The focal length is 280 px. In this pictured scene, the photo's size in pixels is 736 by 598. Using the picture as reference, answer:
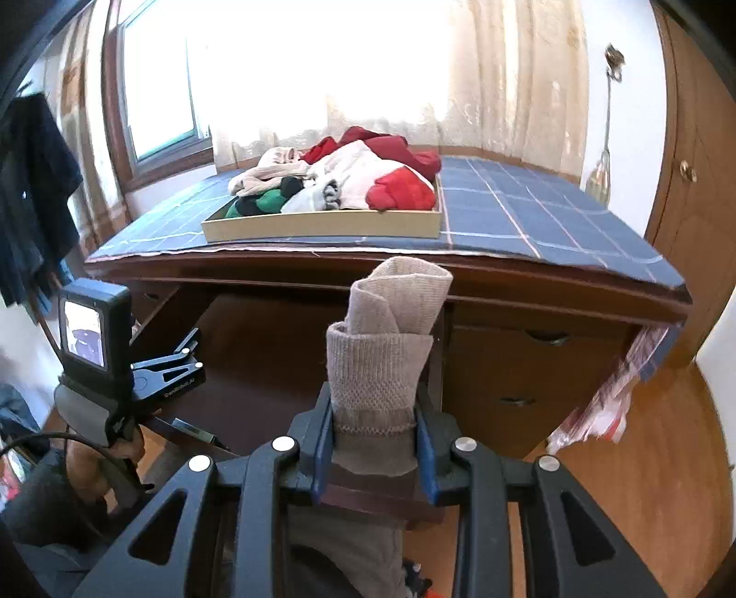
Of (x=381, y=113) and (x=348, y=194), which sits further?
(x=381, y=113)

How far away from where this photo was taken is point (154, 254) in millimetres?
339

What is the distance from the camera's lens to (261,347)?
1.292 ft

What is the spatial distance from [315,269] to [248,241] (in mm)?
96

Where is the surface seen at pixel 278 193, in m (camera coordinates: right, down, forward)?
(-0.114, -0.153, 0.315)

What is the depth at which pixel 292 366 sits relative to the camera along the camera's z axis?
36.8 centimetres

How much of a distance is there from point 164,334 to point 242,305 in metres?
0.153

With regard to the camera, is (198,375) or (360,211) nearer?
(198,375)

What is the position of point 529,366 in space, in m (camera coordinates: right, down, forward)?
(0.246, 0.077, 0.387)

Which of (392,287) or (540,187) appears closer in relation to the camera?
(392,287)

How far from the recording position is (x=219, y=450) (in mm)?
183

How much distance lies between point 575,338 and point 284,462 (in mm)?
416

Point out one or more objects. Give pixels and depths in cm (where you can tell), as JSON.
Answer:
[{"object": "wooden door", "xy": [689, 184]}, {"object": "open dark wooden drawer", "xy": [275, 363], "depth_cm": 37.2}, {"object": "blue checked cloth", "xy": [528, 216], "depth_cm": 33.7}]

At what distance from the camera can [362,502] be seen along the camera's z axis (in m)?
0.158

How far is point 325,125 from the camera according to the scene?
2.173 ft

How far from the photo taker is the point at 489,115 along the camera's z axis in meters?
0.545

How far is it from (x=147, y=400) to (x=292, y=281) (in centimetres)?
21.3

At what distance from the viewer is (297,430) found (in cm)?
8.4
